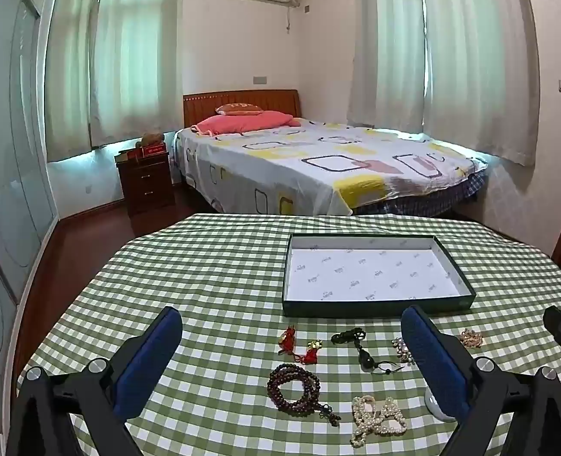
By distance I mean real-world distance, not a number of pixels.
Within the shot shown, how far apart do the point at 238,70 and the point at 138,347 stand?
291.9 cm

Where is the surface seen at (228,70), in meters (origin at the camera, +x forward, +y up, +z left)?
(2.364, 1.630, 0.555)

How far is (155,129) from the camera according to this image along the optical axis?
211.3cm

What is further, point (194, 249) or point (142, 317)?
point (194, 249)

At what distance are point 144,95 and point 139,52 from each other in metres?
0.433

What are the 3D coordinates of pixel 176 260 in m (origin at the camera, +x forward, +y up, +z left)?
(0.542, -0.069, 0.224)

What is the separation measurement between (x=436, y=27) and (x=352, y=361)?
6.984ft

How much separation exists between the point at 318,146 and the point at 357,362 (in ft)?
3.830

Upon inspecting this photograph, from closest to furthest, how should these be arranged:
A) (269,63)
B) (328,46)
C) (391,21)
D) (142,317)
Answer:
(142,317)
(391,21)
(328,46)
(269,63)

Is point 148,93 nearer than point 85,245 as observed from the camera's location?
No

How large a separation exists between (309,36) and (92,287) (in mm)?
3058

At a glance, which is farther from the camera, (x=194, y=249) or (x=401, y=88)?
(x=401, y=88)

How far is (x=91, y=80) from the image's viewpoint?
1.545 meters

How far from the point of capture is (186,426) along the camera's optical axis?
0.226 meters

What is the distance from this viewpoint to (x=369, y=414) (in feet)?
0.765

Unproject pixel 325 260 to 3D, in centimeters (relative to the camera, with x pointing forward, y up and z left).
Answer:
(52.3, -6.4, -8.9)

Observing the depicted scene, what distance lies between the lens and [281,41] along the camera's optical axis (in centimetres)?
249.2

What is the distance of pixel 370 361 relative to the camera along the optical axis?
0.292 metres

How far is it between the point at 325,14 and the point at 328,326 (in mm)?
2974

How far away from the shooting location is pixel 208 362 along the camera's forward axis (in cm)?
31.5

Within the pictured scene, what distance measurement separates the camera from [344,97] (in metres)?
2.312

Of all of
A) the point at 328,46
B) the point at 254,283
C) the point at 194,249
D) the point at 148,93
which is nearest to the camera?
the point at 254,283

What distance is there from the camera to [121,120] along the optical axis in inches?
74.55
